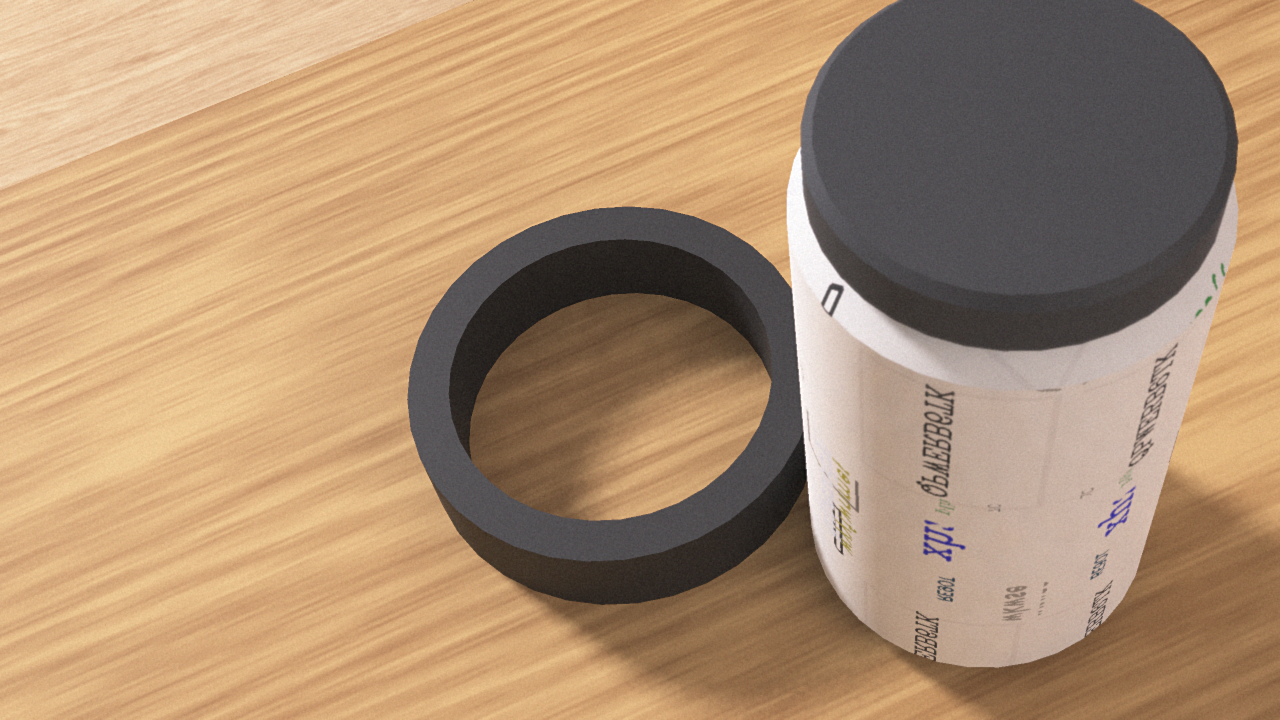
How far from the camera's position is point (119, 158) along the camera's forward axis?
0.489 meters

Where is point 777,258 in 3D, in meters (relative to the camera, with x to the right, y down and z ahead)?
(0.035, -0.026, 0.445)

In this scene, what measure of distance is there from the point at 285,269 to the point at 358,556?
0.293 feet

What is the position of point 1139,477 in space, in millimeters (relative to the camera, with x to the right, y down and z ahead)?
(91, 22, 318)

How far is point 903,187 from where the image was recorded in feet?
0.896

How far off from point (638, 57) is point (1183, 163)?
9.39 inches

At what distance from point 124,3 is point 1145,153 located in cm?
171.1

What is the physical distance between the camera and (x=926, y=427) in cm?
29.3

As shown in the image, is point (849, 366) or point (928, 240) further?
point (849, 366)

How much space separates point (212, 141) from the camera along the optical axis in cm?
48.8

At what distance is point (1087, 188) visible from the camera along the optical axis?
0.883ft

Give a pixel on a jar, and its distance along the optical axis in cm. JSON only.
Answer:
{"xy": [1002, 309], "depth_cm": 26.2}

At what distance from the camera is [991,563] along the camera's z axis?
331mm

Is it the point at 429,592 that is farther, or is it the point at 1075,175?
the point at 429,592

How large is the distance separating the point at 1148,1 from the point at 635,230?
0.162 meters

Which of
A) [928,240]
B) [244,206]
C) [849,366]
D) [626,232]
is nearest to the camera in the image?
[928,240]

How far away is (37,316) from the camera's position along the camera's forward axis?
1.521ft

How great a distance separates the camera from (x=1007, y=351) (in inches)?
10.77
